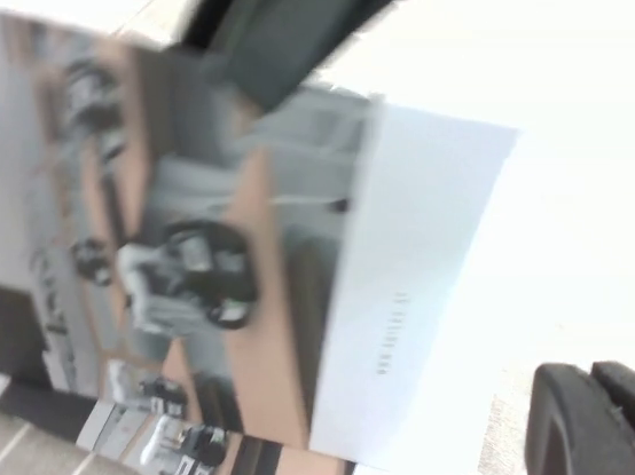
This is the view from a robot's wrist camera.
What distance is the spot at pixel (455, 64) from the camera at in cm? about 57.9 centimeters
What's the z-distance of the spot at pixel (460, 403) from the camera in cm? about 40.5 centimeters
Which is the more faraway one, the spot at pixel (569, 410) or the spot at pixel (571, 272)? the spot at pixel (571, 272)
